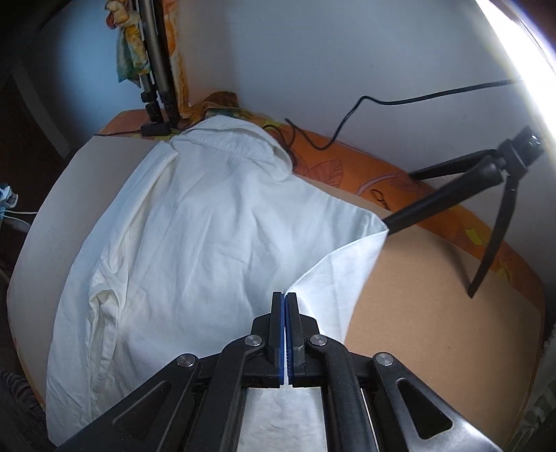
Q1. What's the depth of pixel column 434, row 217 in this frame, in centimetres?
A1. Around 22.5 cm

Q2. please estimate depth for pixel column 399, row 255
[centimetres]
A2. Around 20.5 cm

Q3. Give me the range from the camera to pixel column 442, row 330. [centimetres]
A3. Around 17.1 cm

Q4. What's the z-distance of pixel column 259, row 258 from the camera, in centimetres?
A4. Around 18.8 cm

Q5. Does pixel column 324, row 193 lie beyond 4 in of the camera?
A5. Yes

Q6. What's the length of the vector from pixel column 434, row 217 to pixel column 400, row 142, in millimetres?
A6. Around 105 mm

